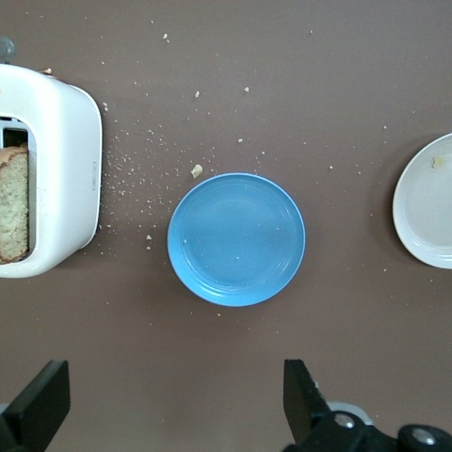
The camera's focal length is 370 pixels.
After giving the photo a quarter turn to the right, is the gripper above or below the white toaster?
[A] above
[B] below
[B] below
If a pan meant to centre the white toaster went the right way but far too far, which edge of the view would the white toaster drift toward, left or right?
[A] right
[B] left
[A] right
